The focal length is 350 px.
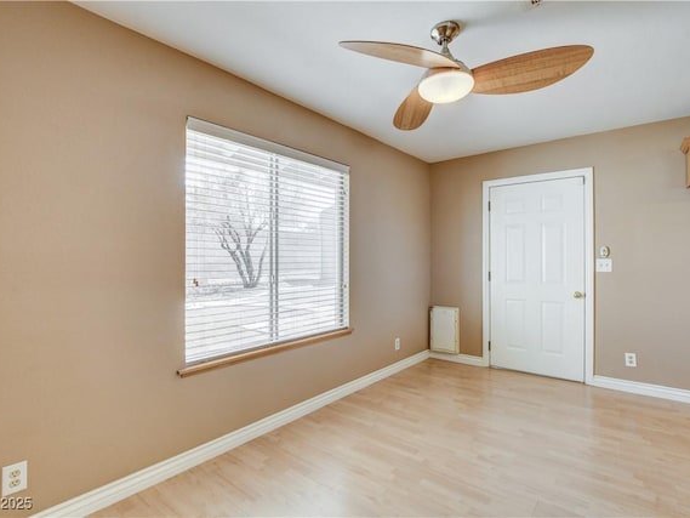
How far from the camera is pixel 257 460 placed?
224 centimetres

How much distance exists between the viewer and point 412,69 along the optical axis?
230cm

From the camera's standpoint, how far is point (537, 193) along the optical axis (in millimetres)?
3790

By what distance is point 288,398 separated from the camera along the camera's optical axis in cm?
277

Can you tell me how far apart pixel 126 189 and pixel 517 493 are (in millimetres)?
2663

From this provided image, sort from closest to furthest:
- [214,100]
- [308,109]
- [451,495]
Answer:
[451,495] → [214,100] → [308,109]

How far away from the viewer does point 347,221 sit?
3.31 metres

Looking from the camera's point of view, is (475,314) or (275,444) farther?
(475,314)

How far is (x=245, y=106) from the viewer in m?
2.49

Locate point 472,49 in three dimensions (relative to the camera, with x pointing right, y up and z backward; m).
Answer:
(0.76, 1.24, -2.09)

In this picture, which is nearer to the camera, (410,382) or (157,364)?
(157,364)

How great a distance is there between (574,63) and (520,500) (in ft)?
7.14

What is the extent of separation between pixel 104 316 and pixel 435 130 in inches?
119

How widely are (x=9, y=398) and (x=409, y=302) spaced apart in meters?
3.45

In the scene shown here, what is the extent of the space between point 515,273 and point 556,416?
160 centimetres

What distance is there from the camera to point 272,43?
205 cm

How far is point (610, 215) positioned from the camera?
3.40 metres

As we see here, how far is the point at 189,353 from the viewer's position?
7.23 ft

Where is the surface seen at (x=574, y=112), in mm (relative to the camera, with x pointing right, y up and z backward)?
(1941, 1242, -2963)

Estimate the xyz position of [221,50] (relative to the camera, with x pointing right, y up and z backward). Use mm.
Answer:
(-738, 1246, -2132)

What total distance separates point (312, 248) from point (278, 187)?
1.91 feet

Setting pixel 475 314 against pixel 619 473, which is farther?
pixel 475 314

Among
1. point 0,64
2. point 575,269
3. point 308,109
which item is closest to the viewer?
point 0,64
